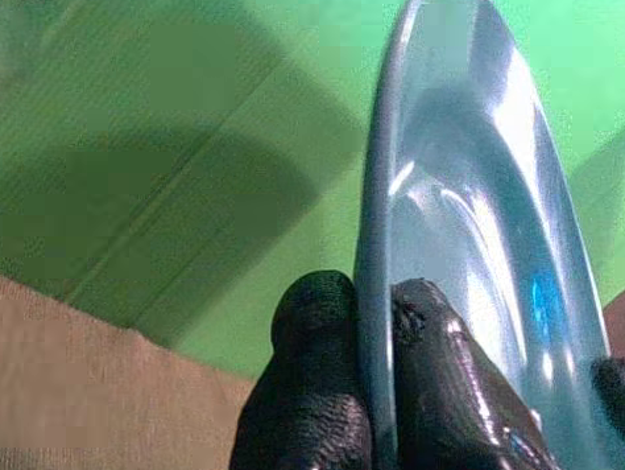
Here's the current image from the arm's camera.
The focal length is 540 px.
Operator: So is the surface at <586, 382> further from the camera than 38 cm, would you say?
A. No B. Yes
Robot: A. No
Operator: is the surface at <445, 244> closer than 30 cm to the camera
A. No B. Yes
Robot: B. Yes
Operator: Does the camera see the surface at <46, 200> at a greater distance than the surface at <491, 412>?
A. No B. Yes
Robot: B. Yes
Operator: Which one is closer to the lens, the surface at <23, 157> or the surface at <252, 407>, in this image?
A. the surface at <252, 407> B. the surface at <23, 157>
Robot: A. the surface at <252, 407>
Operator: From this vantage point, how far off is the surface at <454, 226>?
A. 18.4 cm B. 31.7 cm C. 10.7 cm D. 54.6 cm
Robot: A. 18.4 cm
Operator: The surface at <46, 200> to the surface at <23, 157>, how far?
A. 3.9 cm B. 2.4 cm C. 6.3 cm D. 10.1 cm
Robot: B. 2.4 cm
